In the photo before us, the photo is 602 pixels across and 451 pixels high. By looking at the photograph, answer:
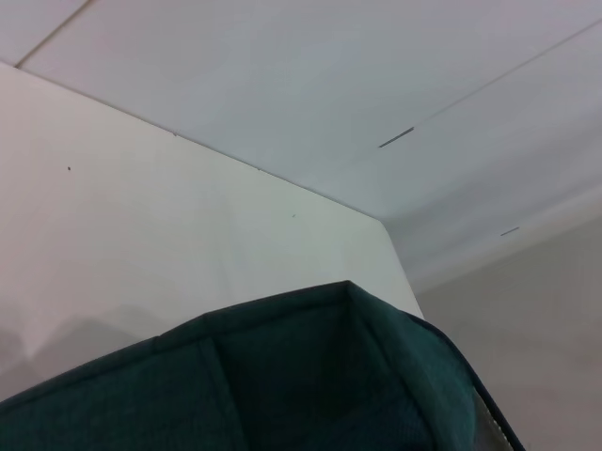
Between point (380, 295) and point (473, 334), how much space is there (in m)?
0.88

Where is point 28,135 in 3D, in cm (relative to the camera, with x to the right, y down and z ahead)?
(-16.3, -5.7, 35.4)

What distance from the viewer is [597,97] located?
0.70 metres

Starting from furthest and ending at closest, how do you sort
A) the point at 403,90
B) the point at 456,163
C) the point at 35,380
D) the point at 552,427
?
1. the point at 552,427
2. the point at 456,163
3. the point at 403,90
4. the point at 35,380

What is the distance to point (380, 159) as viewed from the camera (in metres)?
0.69

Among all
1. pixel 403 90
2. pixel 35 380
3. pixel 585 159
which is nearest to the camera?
pixel 35 380

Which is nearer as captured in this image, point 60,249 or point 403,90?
point 60,249

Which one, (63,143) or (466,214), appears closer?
(63,143)

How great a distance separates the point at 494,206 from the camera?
1023mm

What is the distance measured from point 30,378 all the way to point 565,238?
1423 mm

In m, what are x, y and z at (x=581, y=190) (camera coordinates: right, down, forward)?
(0.549, -0.073, 1.110)

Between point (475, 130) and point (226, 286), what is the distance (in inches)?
15.17

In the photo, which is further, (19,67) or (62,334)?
(19,67)

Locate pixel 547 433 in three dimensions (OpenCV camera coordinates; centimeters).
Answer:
(64.5, 52.6, 147.7)

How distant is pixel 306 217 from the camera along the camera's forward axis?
26.21 inches

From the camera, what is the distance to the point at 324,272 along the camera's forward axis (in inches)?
25.26

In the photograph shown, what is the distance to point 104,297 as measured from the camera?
1.140 feet

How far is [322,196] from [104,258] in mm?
411

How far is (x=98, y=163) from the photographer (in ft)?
1.30

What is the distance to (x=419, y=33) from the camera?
1.542 ft

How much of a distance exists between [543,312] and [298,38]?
4.169ft

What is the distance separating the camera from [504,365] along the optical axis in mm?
1508

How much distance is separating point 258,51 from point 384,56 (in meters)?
0.12
